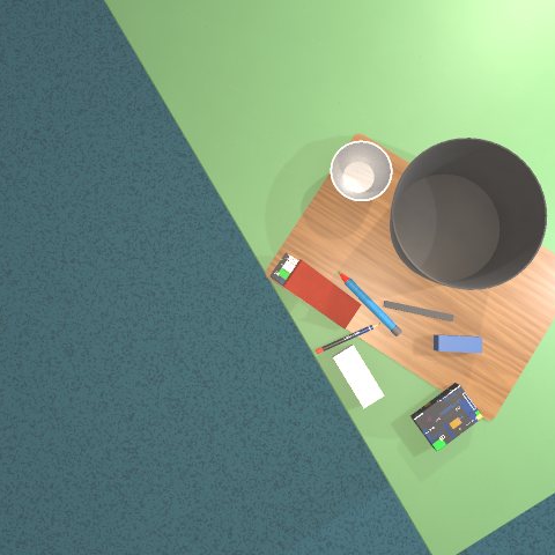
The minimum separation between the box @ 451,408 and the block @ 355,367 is 2.3 inches.
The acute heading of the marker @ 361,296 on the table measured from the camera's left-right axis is 46°.
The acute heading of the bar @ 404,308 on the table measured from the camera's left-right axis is 12°.
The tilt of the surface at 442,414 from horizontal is 0°.
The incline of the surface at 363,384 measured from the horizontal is 0°.
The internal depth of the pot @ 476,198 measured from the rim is 4.2 inches.
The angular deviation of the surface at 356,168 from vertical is 88°.
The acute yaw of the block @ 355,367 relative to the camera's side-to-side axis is 59°.
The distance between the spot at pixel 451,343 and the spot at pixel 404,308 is 3.7 inches.
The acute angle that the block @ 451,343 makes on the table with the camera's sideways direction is 3°.
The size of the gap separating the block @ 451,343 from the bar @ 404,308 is 0.9 inches.
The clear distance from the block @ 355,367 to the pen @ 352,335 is 0.3 inches.
